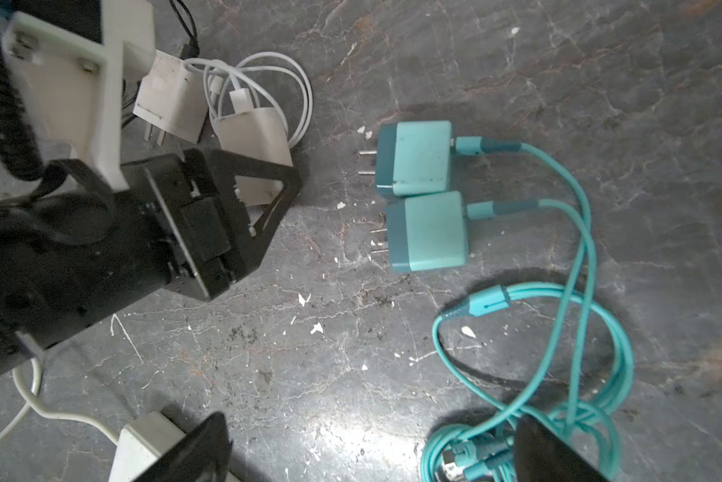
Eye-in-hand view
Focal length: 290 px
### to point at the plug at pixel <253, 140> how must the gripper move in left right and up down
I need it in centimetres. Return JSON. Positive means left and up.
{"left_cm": 8, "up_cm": 7}

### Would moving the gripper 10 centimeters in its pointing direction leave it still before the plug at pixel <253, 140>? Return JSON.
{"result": true}

